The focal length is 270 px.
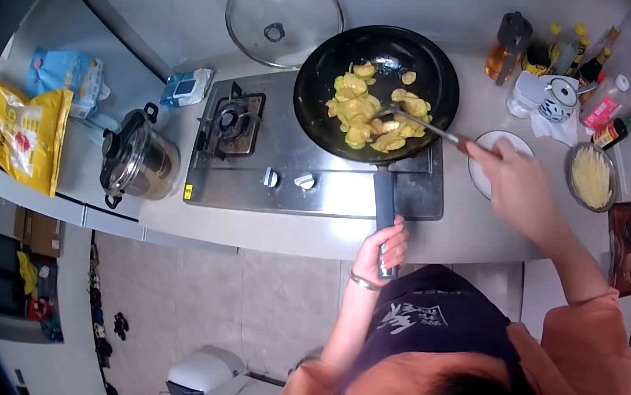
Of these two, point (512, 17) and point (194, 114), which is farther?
point (194, 114)

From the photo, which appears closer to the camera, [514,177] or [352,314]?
[514,177]

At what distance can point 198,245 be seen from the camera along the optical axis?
1.710 metres

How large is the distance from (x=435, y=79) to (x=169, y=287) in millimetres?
2083

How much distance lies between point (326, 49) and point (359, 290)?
1.631ft

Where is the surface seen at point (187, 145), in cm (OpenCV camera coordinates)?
(-43.3, -16.2, 82.2)

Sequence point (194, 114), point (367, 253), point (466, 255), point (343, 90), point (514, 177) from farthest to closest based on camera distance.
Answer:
point (194, 114) > point (343, 90) > point (466, 255) > point (367, 253) > point (514, 177)

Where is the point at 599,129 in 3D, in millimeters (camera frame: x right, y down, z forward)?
(774, -177, 415)

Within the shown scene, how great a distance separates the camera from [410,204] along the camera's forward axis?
55.7cm

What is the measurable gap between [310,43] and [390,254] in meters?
0.702

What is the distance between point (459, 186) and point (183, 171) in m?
0.790

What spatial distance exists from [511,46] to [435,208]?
0.440 meters

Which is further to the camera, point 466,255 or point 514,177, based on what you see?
point 466,255

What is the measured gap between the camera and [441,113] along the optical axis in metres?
0.473

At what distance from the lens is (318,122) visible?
558 millimetres

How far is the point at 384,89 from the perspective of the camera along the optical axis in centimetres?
57.9

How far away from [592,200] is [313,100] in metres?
0.735

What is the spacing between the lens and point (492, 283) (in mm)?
1297

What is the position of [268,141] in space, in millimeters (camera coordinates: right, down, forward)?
(-128, -148, 715)

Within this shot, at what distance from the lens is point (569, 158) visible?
0.459 m

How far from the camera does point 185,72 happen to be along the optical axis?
87.2 cm

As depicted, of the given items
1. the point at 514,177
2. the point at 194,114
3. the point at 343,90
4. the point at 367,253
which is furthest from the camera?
the point at 194,114

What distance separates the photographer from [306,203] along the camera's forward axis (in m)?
0.635
